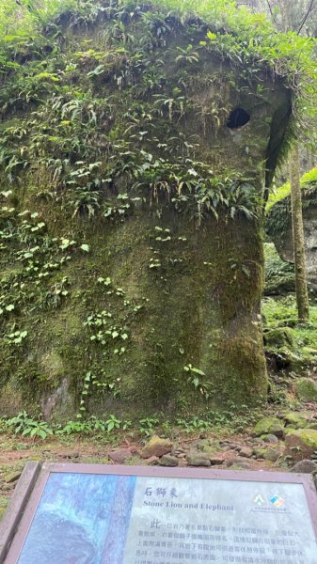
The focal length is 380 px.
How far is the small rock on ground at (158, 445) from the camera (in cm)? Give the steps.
Edges: (142, 448), (172, 448)
True size ≈ 35.0 cm
Apparent size = 172 − 142 = 30 px
Depth = focal length × true size ÷ apparent size = 380 × 35.0 ÷ 30 = 443.3 cm
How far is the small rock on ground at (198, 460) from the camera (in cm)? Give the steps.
Edges: (186, 461), (210, 461)
True size ≈ 25.5 cm
Apparent size = 210 − 186 = 24 px
Depth = focal length × true size ÷ apparent size = 380 × 25.5 ÷ 24 = 403.8 cm
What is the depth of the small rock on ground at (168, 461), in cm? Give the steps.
Edges: (159, 459), (178, 461)
True size ≈ 20.0 cm
Apparent size = √((178 − 159)² + (461 − 459)²) = 19 px
Depth = focal length × true size ÷ apparent size = 380 × 20.0 ÷ 19 = 400.0 cm
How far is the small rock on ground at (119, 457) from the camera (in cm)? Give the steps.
Edges: (108, 455), (131, 455)
True size ≈ 27.8 cm
Apparent size = 131 − 108 = 23 px
Depth = focal length × true size ÷ apparent size = 380 × 27.8 ÷ 23 = 459.3 cm
